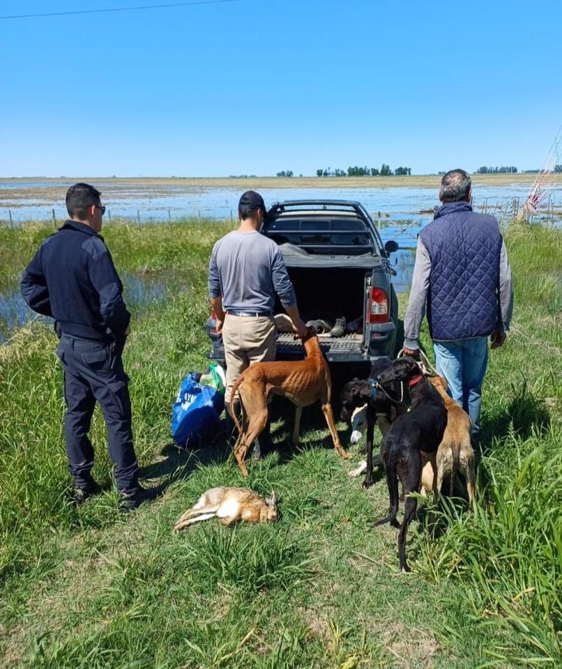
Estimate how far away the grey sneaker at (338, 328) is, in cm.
510.5
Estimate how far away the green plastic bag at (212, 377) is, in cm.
448.8
